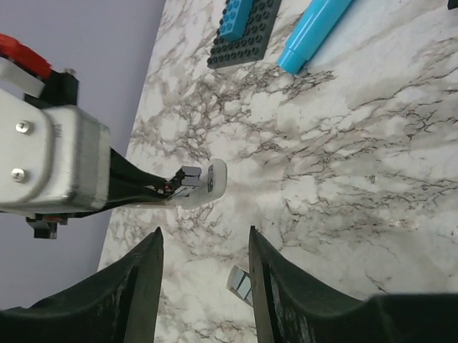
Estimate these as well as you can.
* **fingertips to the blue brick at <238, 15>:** 40 centimetres
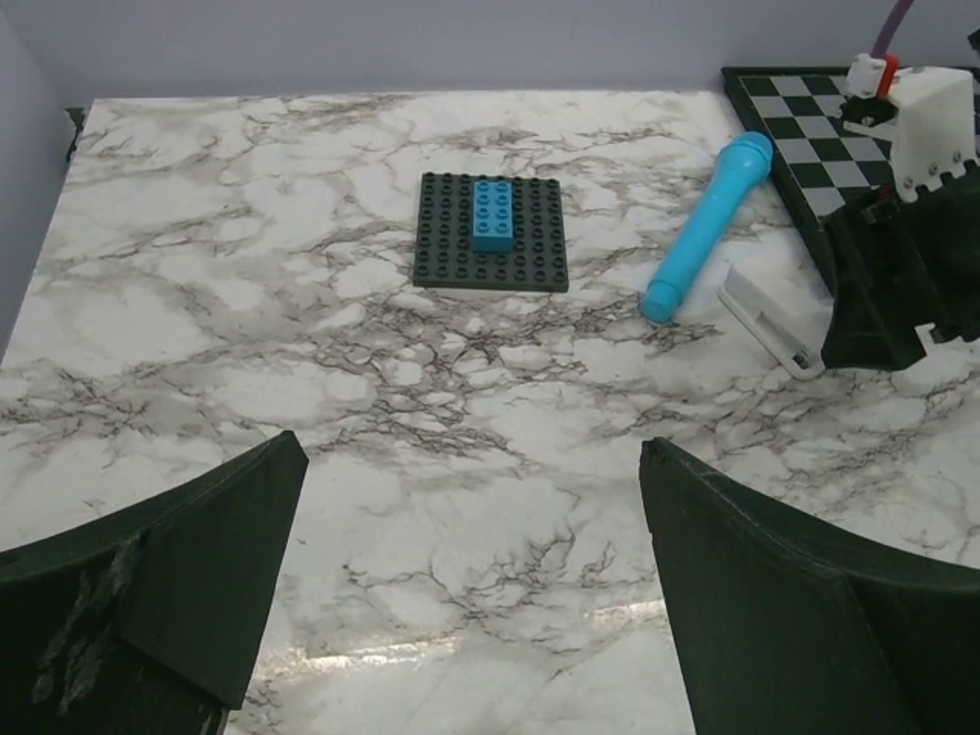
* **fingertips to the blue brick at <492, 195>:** 40 centimetres
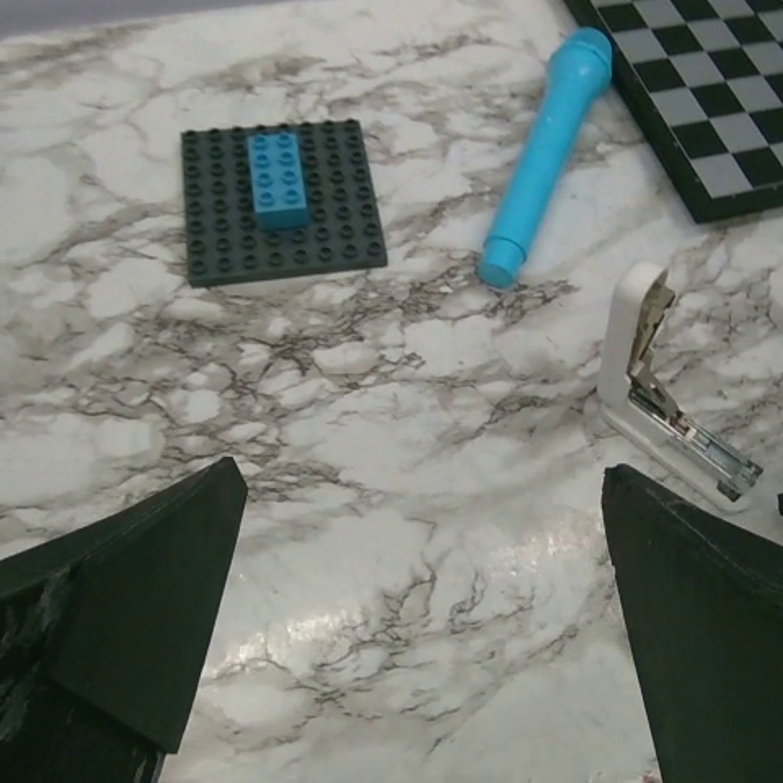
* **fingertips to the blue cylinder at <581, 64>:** 43 centimetres
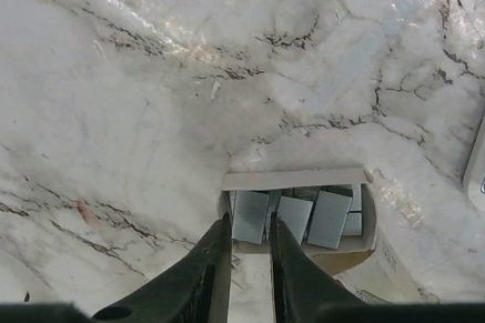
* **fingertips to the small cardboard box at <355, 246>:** 4 centimetres
